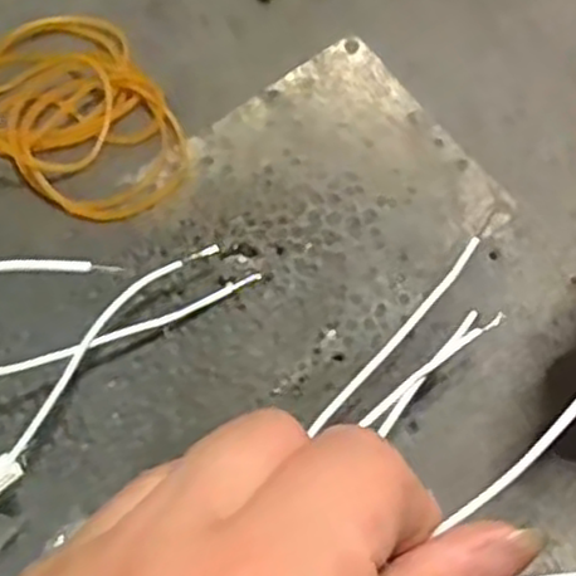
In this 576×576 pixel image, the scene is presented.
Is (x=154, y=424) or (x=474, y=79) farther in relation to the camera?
(x=474, y=79)

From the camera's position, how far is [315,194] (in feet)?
0.883

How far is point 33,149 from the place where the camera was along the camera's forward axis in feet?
0.915

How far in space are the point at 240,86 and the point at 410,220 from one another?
78 mm

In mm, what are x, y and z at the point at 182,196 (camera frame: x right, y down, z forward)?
(-33, -29, 273)

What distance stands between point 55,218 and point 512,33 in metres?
0.174

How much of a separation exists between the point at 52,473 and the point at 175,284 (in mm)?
62

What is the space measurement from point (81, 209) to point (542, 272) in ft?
0.484

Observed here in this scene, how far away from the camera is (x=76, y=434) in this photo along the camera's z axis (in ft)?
0.827

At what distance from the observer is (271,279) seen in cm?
25.8

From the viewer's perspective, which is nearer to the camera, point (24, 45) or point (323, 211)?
point (323, 211)

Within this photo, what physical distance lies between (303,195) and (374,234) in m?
0.026

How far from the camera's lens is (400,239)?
0.265 m

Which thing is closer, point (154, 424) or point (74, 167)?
point (154, 424)

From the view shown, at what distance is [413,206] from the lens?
26.9 centimetres

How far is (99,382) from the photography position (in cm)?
25.6

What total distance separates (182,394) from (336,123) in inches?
3.98

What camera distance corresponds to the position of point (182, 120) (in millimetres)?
286

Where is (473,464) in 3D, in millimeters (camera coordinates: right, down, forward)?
(54, 51, 248)

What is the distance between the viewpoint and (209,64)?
0.976 feet

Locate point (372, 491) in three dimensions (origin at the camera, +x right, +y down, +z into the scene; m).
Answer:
(0.015, 0.036, 0.155)
